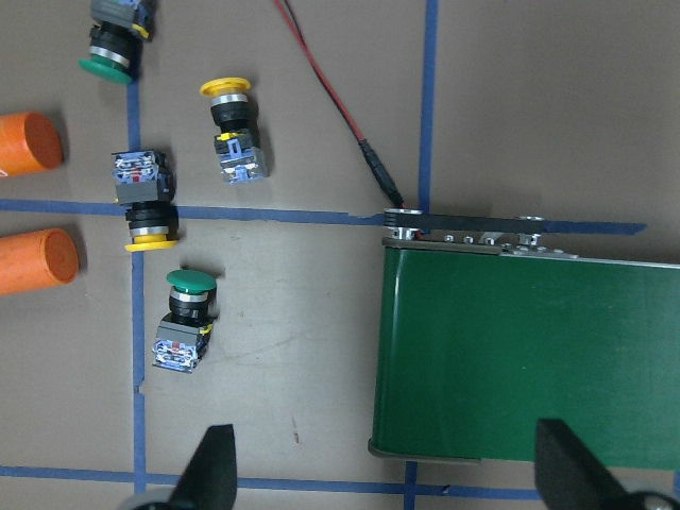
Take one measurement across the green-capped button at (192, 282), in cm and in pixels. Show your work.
Real span ≈ 3.7 cm
Endpoints: (168, 282), (216, 282)
Span in the image = 216 - 168 = 48 px
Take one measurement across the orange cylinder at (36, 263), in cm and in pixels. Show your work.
Real span ≈ 4.3 cm
Endpoints: (31, 233), (41, 287)
Span in the image = √((41 - 31)² + (287 - 233)²) = 55 px
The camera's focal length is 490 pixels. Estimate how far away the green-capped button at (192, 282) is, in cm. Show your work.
Distance = focal length · real span / span in the image = 490 · 3.7 / 48 = 37.8 cm
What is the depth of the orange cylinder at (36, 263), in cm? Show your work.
Distance = focal length · real span / span in the image = 490 · 4.3 / 55 = 38.3 cm
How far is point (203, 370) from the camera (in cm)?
42.8
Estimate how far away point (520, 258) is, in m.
0.342
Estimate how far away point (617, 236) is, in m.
0.413
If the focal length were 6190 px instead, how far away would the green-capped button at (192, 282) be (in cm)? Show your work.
Distance = focal length · real span / span in the image = 6190 · 3.7 / 48 = 477.1 cm
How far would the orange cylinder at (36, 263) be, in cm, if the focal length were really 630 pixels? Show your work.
Distance = focal length · real span / span in the image = 630 · 4.3 / 55 = 49.3 cm
